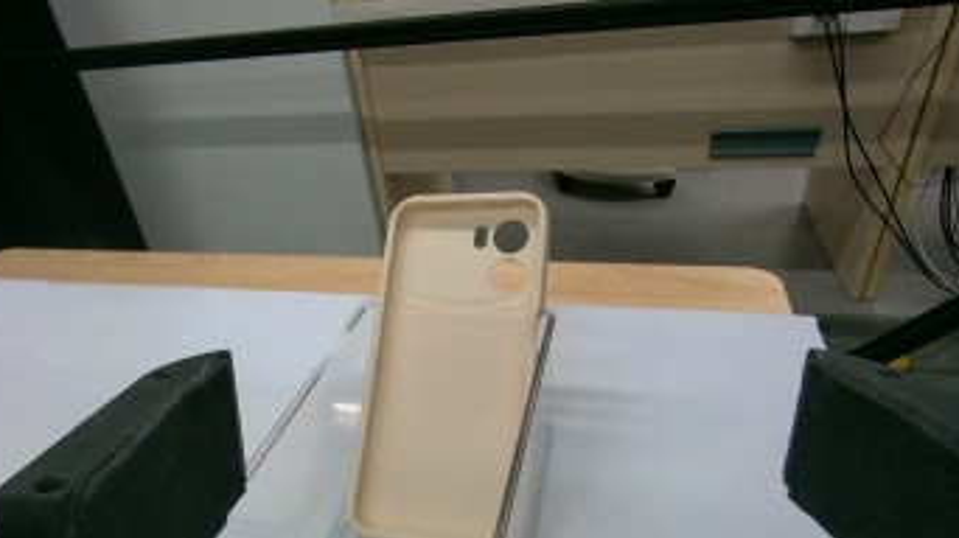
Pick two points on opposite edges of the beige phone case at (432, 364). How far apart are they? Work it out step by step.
True size ≈ 7.8 cm
Endpoints: (371, 356), (532, 379)
Size in pixels = √((532 − 371)² + (379 − 356)²) = 163 px
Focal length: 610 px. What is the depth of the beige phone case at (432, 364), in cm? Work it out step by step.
Depth = focal length × true size / size in pixels = 610 × 7.8 / 163 = 29.2 cm
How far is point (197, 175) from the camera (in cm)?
167.8
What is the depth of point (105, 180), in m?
1.456
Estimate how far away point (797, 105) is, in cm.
121.7
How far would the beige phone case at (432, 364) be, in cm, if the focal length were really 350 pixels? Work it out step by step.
Depth = focal length × true size / size in pixels = 350 × 7.8 / 163 = 16.7 cm
